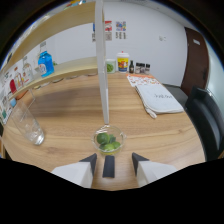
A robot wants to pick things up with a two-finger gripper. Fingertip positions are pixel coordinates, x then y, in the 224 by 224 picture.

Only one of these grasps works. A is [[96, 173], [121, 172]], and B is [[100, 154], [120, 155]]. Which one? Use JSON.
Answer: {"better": "A", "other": "slips"}

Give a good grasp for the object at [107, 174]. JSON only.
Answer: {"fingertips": [[99, 166], [120, 167]]}

